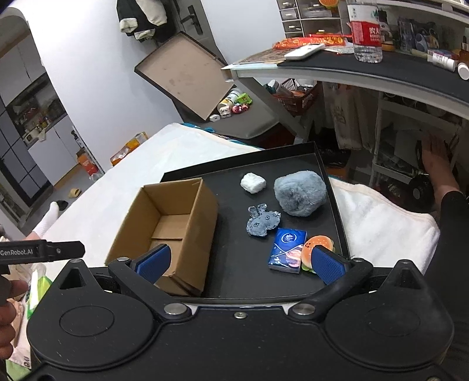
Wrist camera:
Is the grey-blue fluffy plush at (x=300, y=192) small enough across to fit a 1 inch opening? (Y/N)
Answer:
N
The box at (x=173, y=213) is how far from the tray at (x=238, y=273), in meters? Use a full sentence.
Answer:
The straight-line distance between the tray at (x=238, y=273) and the box at (x=173, y=213) is 0.208 meters.
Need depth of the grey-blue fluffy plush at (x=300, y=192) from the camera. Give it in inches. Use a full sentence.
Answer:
The grey-blue fluffy plush at (x=300, y=192) lies at roughly 13.6 inches from the camera.
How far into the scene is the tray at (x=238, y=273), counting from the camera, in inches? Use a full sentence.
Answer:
The tray at (x=238, y=273) lies at roughly 13.6 inches from the camera.
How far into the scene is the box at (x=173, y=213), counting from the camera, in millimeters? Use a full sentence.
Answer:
The depth of the box at (x=173, y=213) is 467 millimeters.
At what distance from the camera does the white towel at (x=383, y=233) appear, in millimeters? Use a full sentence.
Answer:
The white towel at (x=383, y=233) is at a depth of 305 millimeters.
